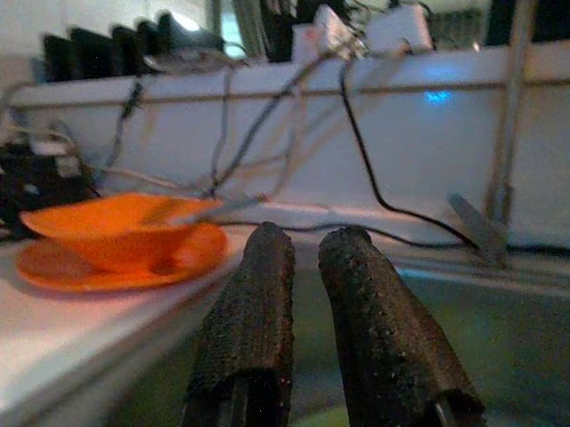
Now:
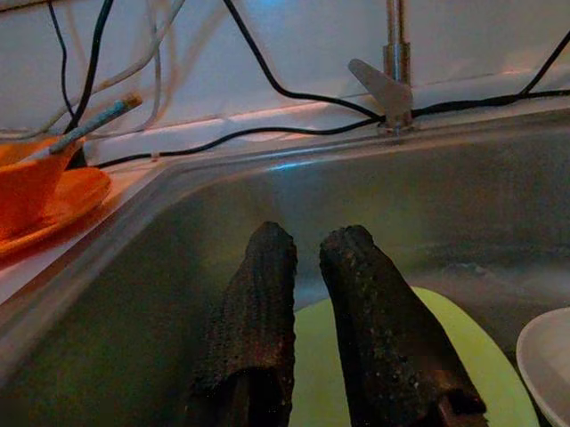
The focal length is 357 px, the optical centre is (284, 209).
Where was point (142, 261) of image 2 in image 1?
hidden
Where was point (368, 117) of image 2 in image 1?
[462, 242]
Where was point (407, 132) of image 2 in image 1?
[498, 268]
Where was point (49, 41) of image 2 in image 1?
[215, 125]
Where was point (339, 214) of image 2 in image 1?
hidden
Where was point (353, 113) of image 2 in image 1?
[448, 234]
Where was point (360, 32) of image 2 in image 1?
[468, 165]
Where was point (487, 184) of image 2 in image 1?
out of view
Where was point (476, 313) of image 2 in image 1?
out of view
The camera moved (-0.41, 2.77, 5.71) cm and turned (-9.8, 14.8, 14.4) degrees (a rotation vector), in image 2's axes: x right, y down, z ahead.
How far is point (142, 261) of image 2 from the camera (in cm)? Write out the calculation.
Same point in image 1: hidden, so can't triangulate
Depth ≈ 26.5 cm
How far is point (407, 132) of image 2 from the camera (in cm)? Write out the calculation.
Same point in image 1: (498, 268)
Lens distortion: small
Without the rotation = (498, 268) rotated by (9.8, -14.8, -14.4) degrees = (387, 166)
Shift in y = 166 − 132 = 34 px
Pixels from centre = 166 − 209 = -43 px
Depth = (focal length × move down − pixels from centre × move ahead) ÷ shift = (357 × 2.77 − (-43) × 5.71) ÷ 34 = (988.89 − (-245.53)) ÷ 34 = 1234.42 ÷ 34 = 36.3 cm
